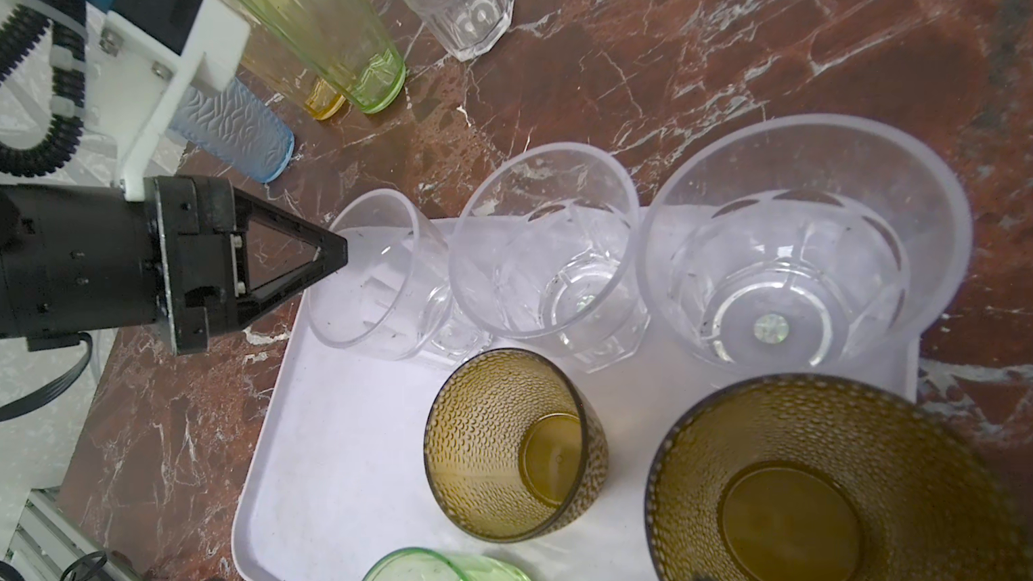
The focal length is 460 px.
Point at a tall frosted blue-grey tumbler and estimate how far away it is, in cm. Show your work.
Pixel: (227, 123)
Edges: (218, 158), (256, 96)
Size in the image = √((256 - 218)² + (158 - 96)²) = 73 px
Real size ≈ 7.0 cm
Depth = focal length × real size / size in the image = 460 × 7.0 / 73 = 44.1 cm
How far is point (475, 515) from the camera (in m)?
0.198
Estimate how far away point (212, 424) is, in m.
0.440
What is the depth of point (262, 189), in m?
0.518
